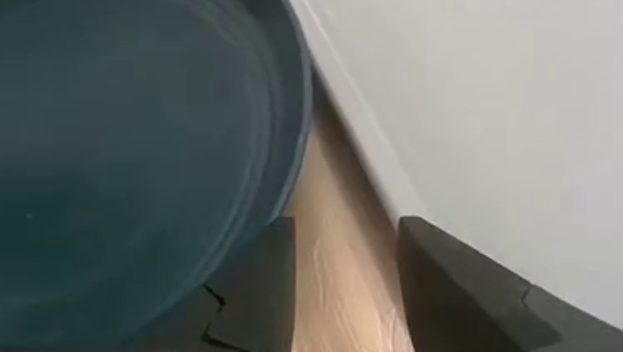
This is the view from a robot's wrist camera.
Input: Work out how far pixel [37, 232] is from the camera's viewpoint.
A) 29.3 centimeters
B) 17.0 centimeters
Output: B)
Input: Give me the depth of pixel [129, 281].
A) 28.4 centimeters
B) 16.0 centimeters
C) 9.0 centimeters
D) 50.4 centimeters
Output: B)
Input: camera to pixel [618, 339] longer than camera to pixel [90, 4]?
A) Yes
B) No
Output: B)
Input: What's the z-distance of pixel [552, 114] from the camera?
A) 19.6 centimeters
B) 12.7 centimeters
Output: A)
